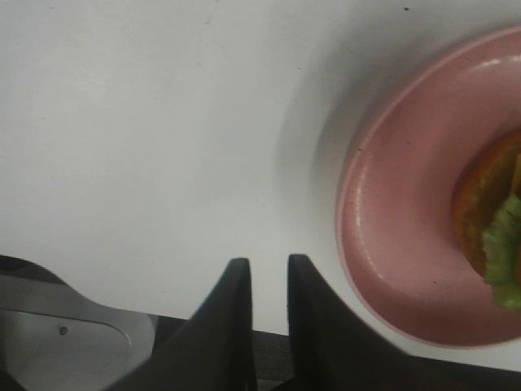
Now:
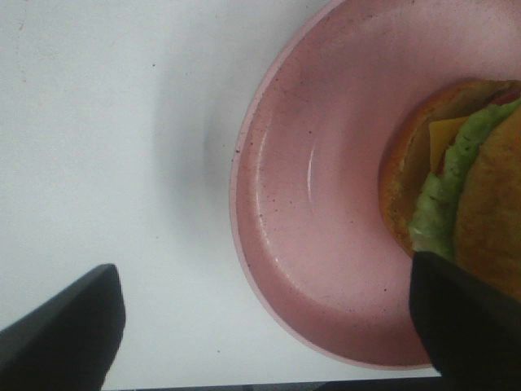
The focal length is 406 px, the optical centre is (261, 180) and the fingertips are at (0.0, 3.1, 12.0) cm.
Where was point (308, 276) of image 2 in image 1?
[380, 257]
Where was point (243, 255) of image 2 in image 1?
[340, 231]
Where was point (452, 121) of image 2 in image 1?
out of view
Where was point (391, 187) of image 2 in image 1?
[469, 199]
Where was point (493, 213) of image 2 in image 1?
out of view
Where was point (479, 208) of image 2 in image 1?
out of view
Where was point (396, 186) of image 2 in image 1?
[474, 199]
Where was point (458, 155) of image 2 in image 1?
out of view
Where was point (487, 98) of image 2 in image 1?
out of view
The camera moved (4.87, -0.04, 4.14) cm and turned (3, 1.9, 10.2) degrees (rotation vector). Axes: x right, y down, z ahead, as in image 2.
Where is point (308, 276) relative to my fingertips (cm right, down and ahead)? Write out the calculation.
In image 1: (380, 257)
Lens distortion: small
With the camera's turn undone = (380, 257) rotated by (-3, -1.9, -10.2) degrees = (380, 257)
Disparity in x = 380 - 308 = 72 px
Pixels from centre = 380 - 261 = 119 px
Depth = (focal length * move right - pixels from centre * move ahead) / disparity = (406 * 4.87 - 119 * 4.14) / 72 = (1977.22 - 492.66) / 72 = 1484.56 / 72 = 20.6 cm
Right of the camera = (x - centre x) * depth / focal length = (308 - 261) * 20.6 / 406 = 2.4 cm
Down from the camera = (y - centre y) * depth / focal length = (276 - 180) * 20.6 / 406 = 4.9 cm
From the fingertips = (right, down, depth) - fingertips = (2.4, 4.9, 20.6) - (0.0, 3.1, 12.0) = (2.4, 1.8, 8.6) cm
Would the fingertips close on that exact spot? no
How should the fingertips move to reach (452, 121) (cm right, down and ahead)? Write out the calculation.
In image 1: out of view, so can't triangulate
Estimated depth ~ 17.9 cm
Right of the camera = (x - centre x) * depth / focal length = (452 - 261) * 17.9 / 406 = 8.4 cm
Down from the camera = (y - centre y) * depth / focal length = (121 - 180) * 17.9 / 406 = -2.6 cm
From the fingertips = (right, down, depth) - fingertips = (8.4, -2.6, 17.9) - (0.0, 3.1, 12.0) = (8.4, -5.7, 5.9) cm
Would the fingertips close on that exact spot? no
